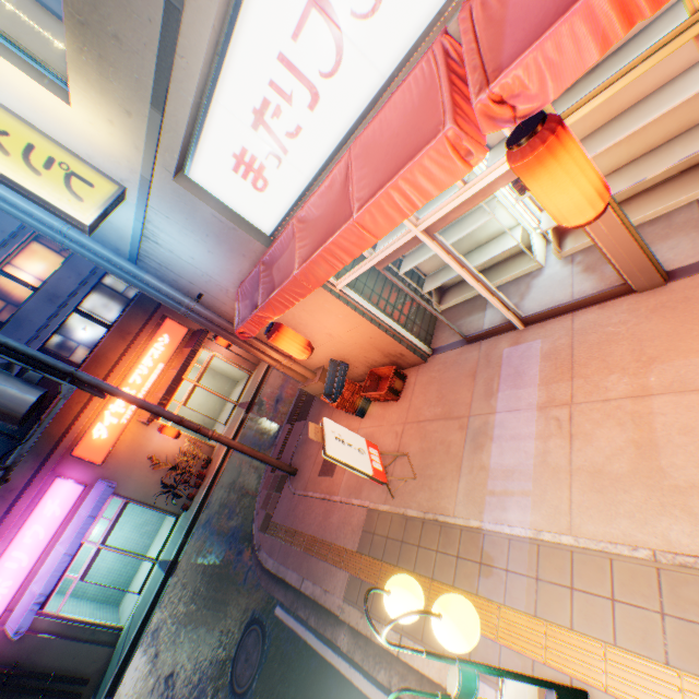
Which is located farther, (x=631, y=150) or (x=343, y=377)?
(x=343, y=377)

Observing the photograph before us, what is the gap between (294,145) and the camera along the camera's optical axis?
4.28m

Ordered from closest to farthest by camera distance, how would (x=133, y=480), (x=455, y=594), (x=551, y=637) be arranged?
(x=455, y=594) → (x=551, y=637) → (x=133, y=480)

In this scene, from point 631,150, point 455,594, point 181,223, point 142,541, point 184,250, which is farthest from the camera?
point 142,541

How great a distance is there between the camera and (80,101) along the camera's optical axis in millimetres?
4426

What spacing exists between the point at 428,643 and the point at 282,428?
26.8ft

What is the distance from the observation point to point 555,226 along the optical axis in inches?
231

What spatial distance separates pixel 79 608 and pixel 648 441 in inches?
803

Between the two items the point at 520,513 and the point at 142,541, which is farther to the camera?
the point at 142,541

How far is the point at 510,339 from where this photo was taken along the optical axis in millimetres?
5688

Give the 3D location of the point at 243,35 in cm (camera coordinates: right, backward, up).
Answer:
(-105, -346, 311)

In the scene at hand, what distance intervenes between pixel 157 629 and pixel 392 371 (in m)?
12.3

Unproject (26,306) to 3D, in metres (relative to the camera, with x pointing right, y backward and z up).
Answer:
(-13.30, -14.41, 1.78)

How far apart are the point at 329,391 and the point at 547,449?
509 cm

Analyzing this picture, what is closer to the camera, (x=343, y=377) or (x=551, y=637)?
(x=551, y=637)

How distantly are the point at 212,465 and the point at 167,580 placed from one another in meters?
4.49

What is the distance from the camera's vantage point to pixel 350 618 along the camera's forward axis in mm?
5301

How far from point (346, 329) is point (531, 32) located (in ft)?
17.2

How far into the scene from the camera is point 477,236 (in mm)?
6484

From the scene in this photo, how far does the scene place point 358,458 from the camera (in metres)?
5.45

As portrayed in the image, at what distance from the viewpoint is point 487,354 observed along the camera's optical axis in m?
5.92

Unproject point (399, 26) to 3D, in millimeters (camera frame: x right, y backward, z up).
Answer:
(431, -3031, 2799)

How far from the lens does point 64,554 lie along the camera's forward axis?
12.8 meters
